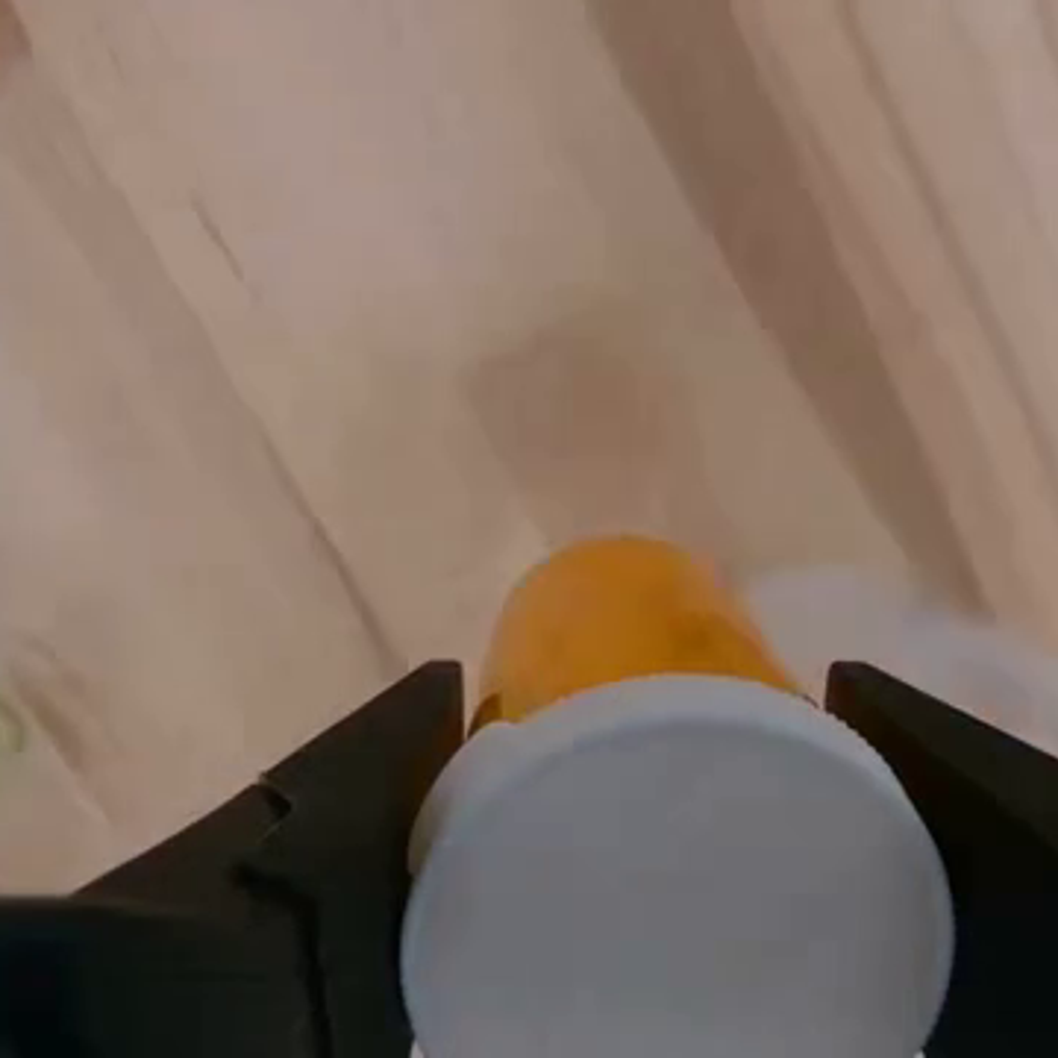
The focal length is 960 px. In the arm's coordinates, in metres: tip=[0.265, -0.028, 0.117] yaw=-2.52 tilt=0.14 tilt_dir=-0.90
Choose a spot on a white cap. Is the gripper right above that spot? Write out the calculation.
White cap: at (662, 859)
Spot straight below the gripper: (659, 698)
Gap right in the picture ≈ -0.002 m
Gap up in the picture ≈ -0.001 m
Picture right, in the arm's axes = (cos(yaw), sin(yaw)) = (cos(-2.52), sin(-2.52)) = (-0.813, -0.582)
Picture up, in the arm's axes = (-sin(yaw), cos(yaw)) = (0.582, -0.813)
Move = gap right * picture right + gap up * picture up = -0.002 * (-0.813, -0.582) + (-0.001) * (0.582, -0.813) = (0.001, 0.002) m
Target = tip + move = (0.265, -0.028) + (0.001, 0.002) = (0.266, -0.026) m
Distance to move = sqrt(0.001^2 + 0.002^2) = 0.002 m
Lined up (within 0.02 m)? 0.002 < 0.02, so yes
